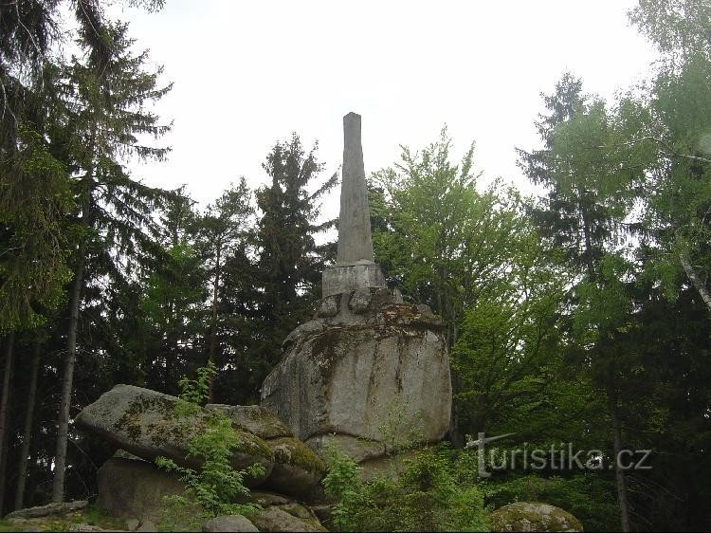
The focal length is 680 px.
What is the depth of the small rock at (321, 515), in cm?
871.1
